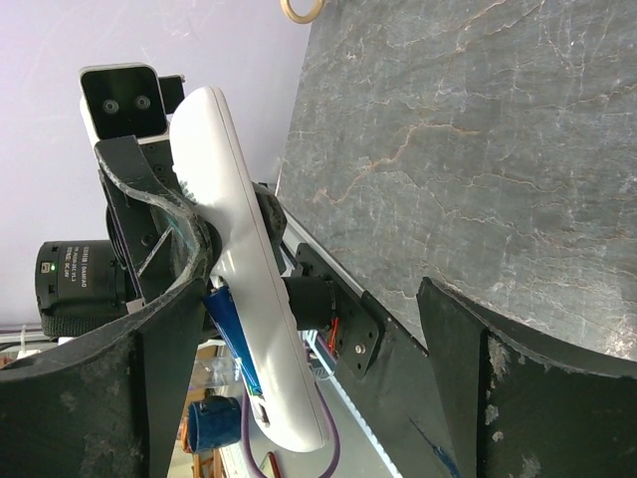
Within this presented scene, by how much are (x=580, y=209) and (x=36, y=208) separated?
67.1 centimetres

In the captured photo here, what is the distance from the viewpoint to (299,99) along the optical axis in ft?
1.895

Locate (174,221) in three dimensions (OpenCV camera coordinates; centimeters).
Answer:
(-5.3, -0.7, 14.5)

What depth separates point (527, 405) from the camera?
75 mm

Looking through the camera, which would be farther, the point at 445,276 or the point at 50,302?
the point at 445,276

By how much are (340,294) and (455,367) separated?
329 millimetres

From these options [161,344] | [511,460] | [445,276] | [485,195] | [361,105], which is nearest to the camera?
[511,460]

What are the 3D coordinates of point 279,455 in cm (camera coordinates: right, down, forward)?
(-5.7, 32.6, 58.3)

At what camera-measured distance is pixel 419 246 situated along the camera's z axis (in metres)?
0.352

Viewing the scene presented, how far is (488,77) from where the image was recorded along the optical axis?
0.294m

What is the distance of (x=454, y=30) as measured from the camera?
1.062 feet

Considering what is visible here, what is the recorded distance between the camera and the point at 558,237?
0.802ft

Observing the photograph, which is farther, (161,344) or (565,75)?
(565,75)

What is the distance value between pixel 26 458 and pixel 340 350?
39.5 centimetres

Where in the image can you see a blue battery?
(235, 345)

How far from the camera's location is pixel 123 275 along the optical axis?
26.2 centimetres

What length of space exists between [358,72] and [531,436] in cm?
43.6

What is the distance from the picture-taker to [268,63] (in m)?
0.608
